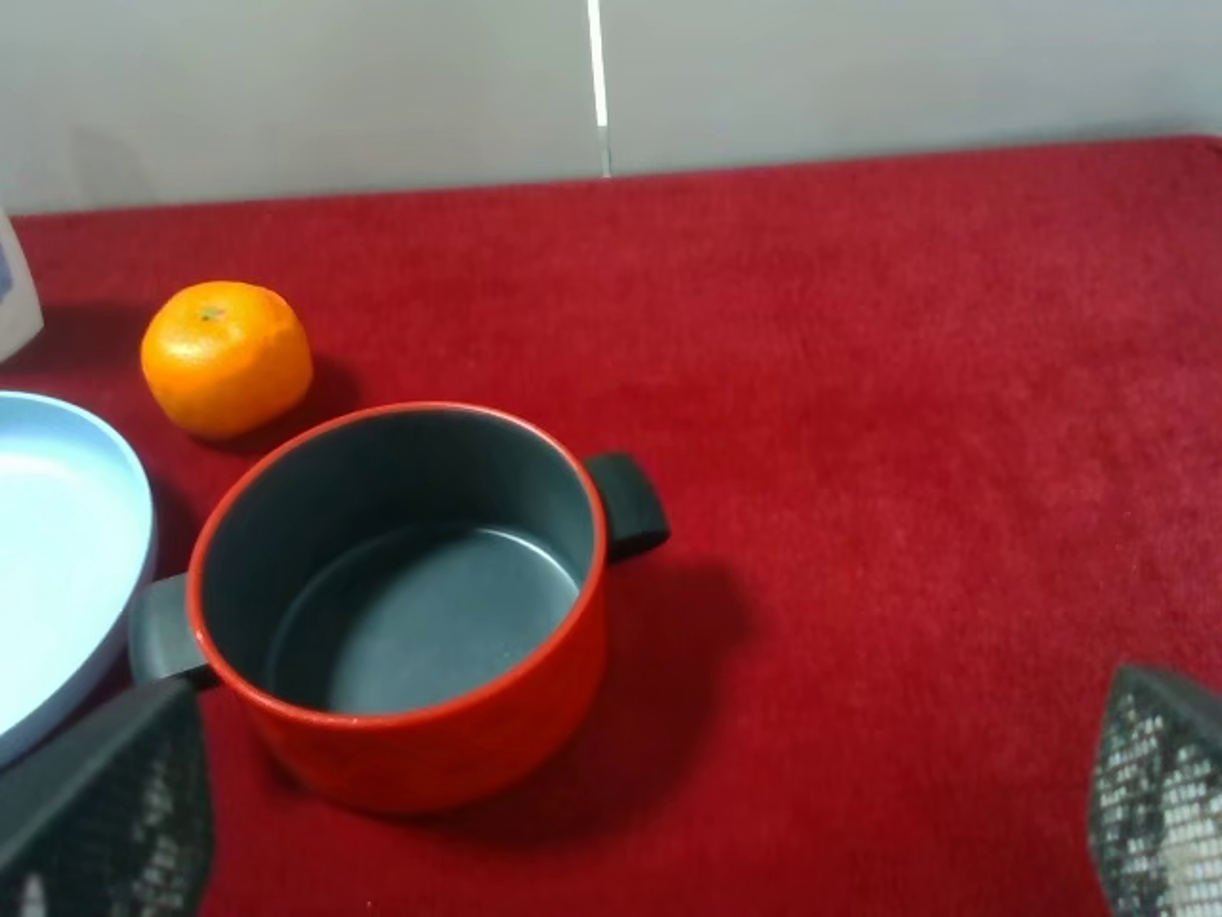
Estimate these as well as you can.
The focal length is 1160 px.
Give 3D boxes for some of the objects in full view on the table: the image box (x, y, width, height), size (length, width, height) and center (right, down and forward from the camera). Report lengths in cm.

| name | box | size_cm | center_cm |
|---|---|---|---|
| red pot | [130, 403, 538, 409] | [14.5, 14.4, 6.9] | [-7.1, 5.5, 43.0] |

